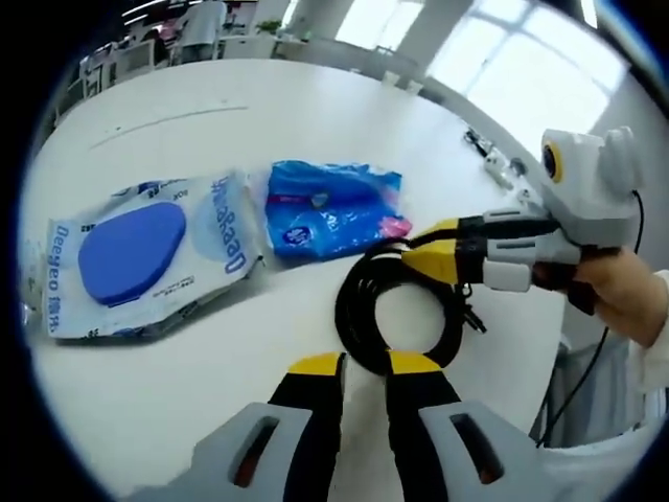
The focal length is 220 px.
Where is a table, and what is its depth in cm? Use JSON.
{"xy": [314, 115], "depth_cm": 30.3}
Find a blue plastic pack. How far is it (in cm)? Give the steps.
Pixel: (329, 207)
Edges: (329, 164), (342, 256)
Apparent size = sqrt((342 - 329)^2 + (256 - 164)^2) = 93 px
Real size: about 7.3 cm
Distance from the camera = focal length * real size / apparent size = 220 * 7.3 / 93 = 17.3 cm
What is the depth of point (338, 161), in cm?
24.5
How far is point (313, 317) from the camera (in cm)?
13.6
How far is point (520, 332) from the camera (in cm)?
21.1
